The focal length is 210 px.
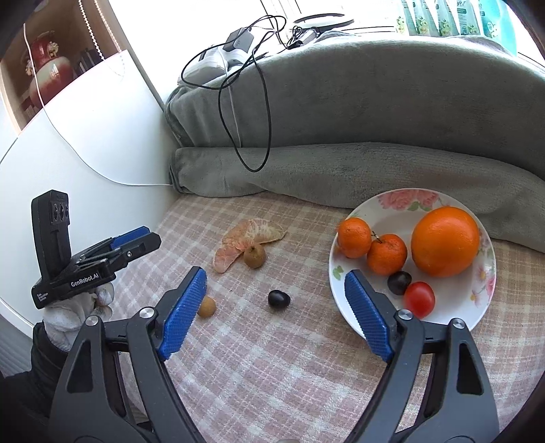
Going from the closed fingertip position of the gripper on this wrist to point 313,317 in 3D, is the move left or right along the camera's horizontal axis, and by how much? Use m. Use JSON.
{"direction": "right", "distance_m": 0.039}

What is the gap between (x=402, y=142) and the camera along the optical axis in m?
0.20

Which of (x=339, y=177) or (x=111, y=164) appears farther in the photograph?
(x=111, y=164)

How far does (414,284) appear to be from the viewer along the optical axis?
0.14 meters

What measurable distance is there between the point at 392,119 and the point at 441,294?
191 mm

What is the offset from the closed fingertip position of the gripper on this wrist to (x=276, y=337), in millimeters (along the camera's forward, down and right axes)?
(60, 89, 2)

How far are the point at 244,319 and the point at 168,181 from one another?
14.96 inches

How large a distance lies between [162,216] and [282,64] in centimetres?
40.7

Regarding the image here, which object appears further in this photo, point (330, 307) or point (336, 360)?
point (330, 307)

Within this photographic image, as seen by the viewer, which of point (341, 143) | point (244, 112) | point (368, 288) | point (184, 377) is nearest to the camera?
point (368, 288)

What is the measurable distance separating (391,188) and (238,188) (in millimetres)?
248

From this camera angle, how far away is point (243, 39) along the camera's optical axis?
0.30 meters

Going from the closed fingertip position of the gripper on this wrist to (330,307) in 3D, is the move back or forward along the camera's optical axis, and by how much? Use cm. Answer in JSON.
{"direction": "forward", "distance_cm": 6.2}

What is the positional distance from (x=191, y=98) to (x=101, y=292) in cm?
35.1

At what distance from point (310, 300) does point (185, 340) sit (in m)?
0.16

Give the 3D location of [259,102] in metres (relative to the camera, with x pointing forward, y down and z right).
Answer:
(0.271, -0.162, -0.020)

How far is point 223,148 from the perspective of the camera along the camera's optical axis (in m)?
0.38

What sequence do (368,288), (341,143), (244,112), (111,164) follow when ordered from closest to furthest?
(368,288) → (341,143) → (244,112) → (111,164)

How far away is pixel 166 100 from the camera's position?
0.39 metres

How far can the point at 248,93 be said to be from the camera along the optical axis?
267 mm

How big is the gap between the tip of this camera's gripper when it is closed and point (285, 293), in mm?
88

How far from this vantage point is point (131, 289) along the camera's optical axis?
12.36 inches

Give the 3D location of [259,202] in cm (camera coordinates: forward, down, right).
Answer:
(34.1, -2.1, -2.3)

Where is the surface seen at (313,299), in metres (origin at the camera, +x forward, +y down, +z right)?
(0.206, 0.088, 0.042)

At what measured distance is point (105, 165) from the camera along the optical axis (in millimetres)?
324

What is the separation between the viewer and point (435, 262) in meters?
0.14
